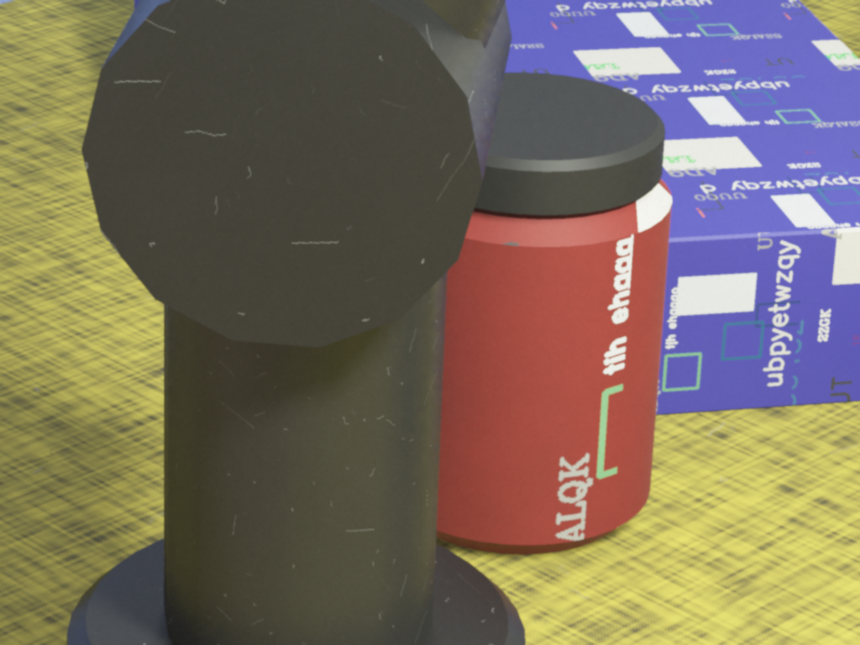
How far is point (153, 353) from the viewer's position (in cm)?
86.0

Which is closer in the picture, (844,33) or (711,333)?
(711,333)

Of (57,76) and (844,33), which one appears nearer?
(57,76)

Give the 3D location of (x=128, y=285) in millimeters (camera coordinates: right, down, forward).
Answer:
(-89, -11, 902)

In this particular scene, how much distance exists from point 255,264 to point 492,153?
148 mm

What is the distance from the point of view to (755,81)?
928 millimetres

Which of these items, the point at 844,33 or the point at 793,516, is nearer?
the point at 793,516

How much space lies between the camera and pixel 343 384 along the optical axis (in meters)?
0.608

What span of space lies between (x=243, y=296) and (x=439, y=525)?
18.5 centimetres

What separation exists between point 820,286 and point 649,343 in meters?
0.096

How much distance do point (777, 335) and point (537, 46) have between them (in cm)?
15.9

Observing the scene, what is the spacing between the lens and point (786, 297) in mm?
829

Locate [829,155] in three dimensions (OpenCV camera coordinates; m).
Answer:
(0.114, -0.048, 0.874)

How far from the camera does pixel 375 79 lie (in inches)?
22.24

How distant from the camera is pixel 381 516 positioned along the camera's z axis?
2.049 ft

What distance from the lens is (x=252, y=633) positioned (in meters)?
0.631

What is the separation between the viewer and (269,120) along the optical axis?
57.0 centimetres
